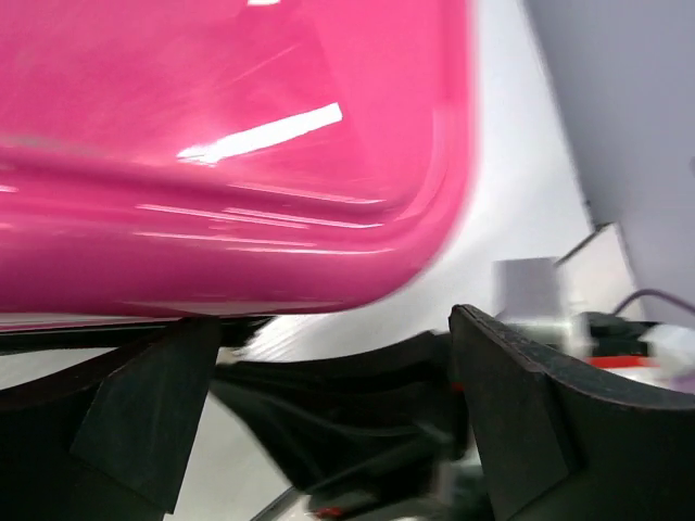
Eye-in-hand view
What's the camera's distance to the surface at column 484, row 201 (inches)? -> About 20in
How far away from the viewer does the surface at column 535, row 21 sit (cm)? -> About 61cm
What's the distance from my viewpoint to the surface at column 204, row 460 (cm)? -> About 31cm
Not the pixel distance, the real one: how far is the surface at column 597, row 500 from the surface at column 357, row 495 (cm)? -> About 15cm
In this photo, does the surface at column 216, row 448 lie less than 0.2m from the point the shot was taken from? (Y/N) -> N
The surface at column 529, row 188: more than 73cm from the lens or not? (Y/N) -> N
